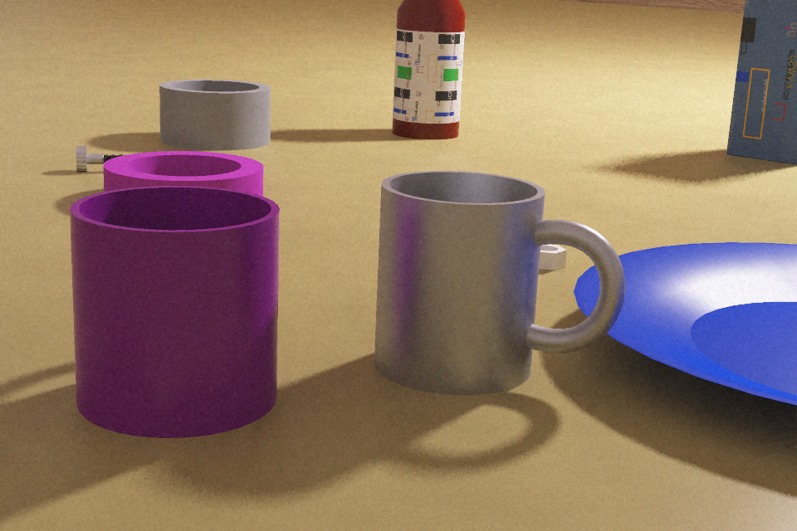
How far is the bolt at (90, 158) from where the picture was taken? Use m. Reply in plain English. 0.842 meters or so.
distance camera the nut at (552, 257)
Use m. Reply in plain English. Close to 0.638 meters.
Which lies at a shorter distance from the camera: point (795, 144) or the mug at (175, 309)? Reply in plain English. The mug at (175, 309), by the look of it.
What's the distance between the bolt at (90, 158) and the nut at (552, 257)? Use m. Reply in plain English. About 0.382 meters.
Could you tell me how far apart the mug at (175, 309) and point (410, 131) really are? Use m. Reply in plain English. About 0.687 meters, straight-line.
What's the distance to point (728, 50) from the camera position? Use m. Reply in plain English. 2.279 meters, roughly.
